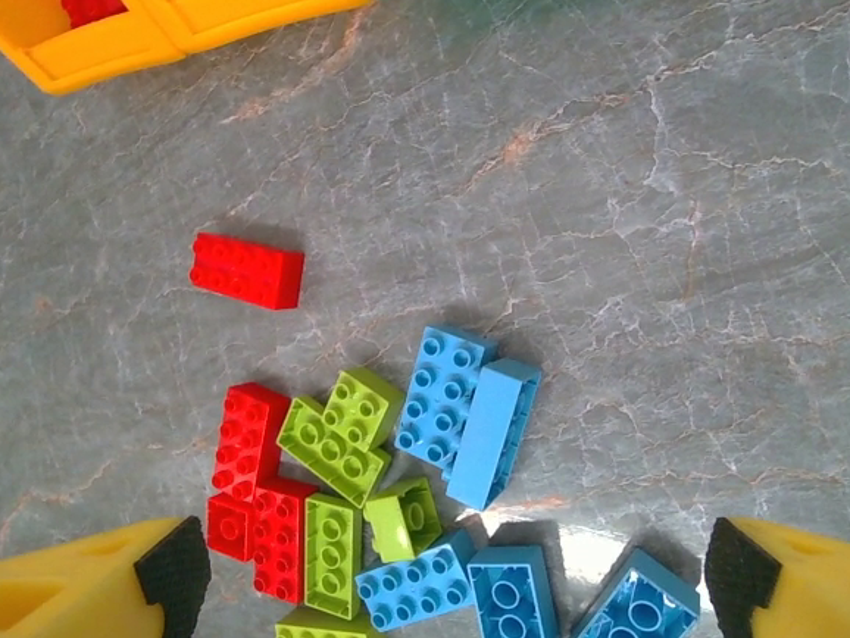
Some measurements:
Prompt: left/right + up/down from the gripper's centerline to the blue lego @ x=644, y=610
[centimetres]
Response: right: 8, down: 14

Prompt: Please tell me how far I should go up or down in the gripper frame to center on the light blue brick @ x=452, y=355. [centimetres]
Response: down: 5

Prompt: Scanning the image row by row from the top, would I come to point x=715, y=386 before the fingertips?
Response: yes

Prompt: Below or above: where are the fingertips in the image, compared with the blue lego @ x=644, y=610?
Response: above

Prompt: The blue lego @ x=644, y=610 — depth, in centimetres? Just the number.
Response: 24

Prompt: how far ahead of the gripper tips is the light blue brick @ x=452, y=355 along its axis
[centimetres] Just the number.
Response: 16

